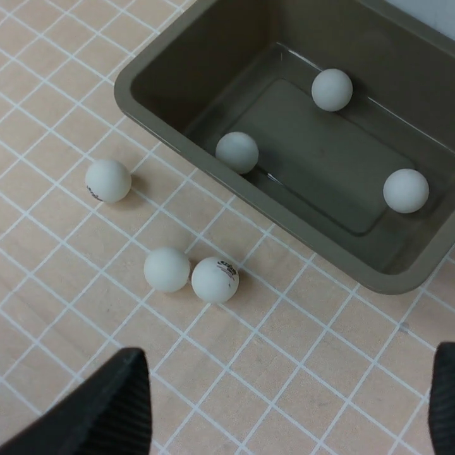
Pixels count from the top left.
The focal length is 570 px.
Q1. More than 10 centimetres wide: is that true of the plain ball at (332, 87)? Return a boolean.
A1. False

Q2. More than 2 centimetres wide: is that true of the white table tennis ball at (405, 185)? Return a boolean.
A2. True

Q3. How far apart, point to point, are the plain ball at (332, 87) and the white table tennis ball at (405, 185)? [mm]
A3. 122

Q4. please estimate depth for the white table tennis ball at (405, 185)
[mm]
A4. 513

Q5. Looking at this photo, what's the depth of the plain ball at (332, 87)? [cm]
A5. 55.2

